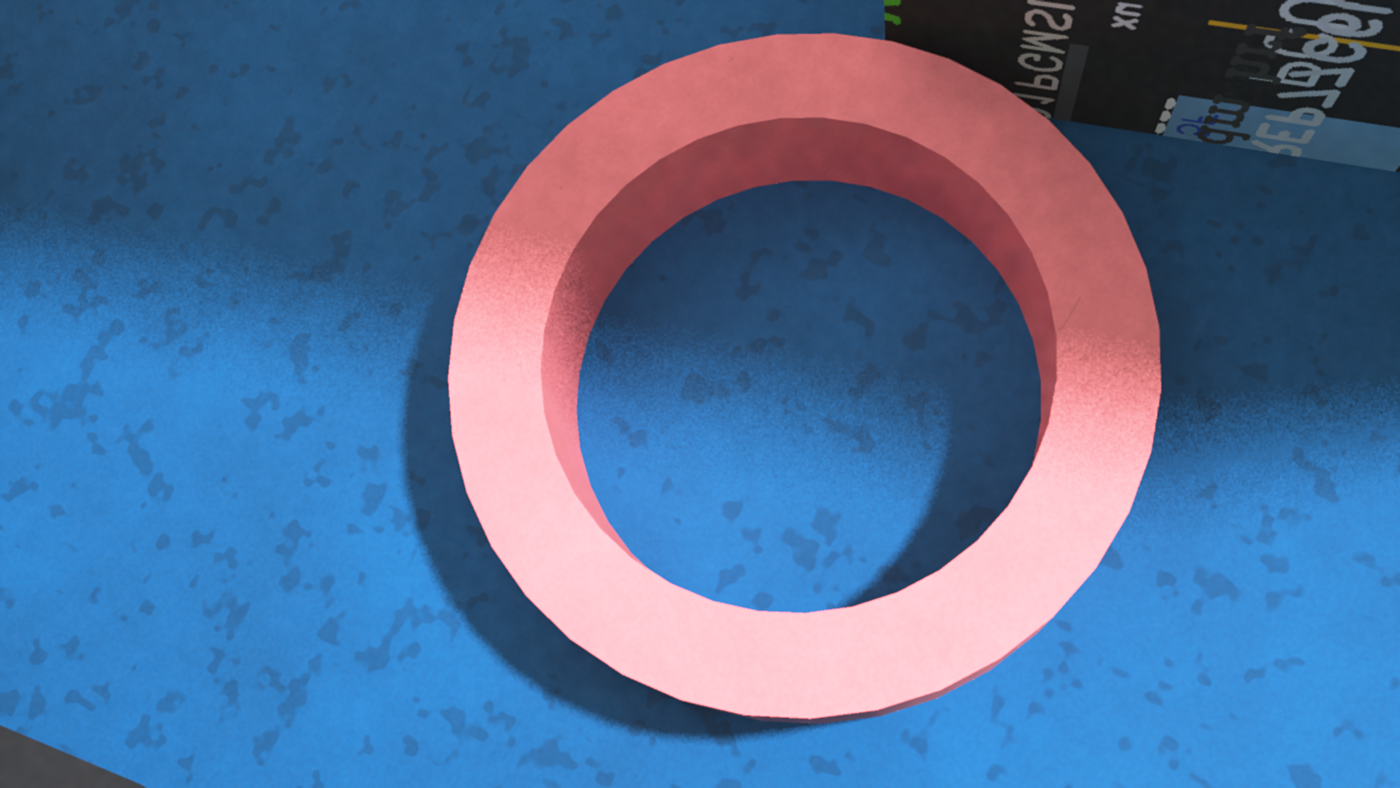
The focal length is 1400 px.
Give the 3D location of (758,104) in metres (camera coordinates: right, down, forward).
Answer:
(0.009, -0.045, 0.217)

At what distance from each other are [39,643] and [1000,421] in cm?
16.4

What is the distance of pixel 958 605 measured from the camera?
0.634ft

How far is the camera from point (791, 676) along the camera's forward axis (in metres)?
0.19

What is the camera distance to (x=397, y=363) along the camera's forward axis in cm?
24.1

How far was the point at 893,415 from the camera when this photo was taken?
0.23 m

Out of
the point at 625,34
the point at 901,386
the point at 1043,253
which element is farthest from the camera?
the point at 625,34

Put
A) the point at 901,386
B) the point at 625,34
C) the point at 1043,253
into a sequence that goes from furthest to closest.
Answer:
1. the point at 625,34
2. the point at 901,386
3. the point at 1043,253

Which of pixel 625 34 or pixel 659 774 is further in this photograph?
pixel 625 34

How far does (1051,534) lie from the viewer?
0.19 m

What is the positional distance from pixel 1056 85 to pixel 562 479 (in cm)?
10.0

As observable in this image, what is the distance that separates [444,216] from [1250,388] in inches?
5.41

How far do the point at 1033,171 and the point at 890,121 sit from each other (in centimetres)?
2.3

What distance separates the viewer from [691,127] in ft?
0.71

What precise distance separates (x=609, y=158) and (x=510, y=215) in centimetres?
1.8

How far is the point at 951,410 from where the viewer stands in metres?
0.23

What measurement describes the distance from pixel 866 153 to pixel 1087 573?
7.6 centimetres

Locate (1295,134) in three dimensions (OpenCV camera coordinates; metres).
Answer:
(0.094, -0.041, 0.220)

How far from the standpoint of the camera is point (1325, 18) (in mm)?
188

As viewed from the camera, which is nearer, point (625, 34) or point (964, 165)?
point (964, 165)

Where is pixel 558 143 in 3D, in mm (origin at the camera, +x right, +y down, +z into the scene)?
(-22, -39, 220)

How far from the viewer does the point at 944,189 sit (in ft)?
0.73
